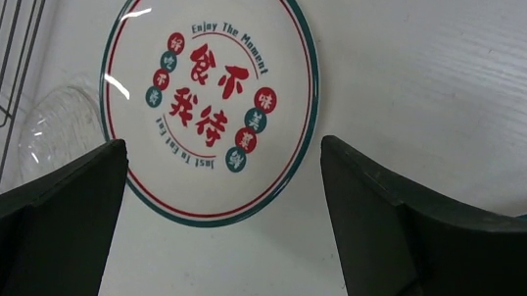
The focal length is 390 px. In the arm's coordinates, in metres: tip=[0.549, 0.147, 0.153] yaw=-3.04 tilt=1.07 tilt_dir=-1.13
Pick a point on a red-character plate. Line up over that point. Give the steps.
Red-character plate: pixel (212, 88)
Spot straight below the gripper: (325, 141)
Error right in the image ≈ -0.088 m
Error up in the image ≈ 0.041 m
Image right, in the arm's axes = (cos(yaw), sin(yaw)) = (cos(-3.04), sin(-3.04)) = (-0.995, -0.101)
Image up, in the arm's axes = (-sin(yaw), cos(yaw)) = (0.101, -0.995)
Move = error right × image right + error up × image up = -0.088 × (-0.995, -0.101) + 0.041 × (0.101, -0.995) = (0.092, -0.032) m
Goal = tip + move = (0.549, 0.147) + (0.092, -0.032) = (0.641, 0.115) m
Distance to move = √(0.092² + (-0.032)²) = 0.097 m
Already lined up (within 0.02 m)? 0.097 ≥ 0.02, so no
